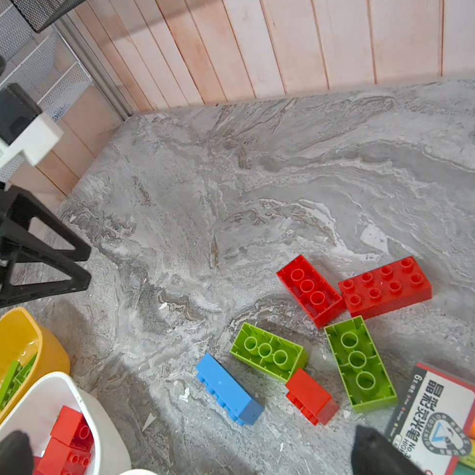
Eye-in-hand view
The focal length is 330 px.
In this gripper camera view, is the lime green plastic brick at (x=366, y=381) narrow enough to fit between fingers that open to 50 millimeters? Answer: yes
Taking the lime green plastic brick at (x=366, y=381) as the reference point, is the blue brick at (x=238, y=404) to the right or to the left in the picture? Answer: left
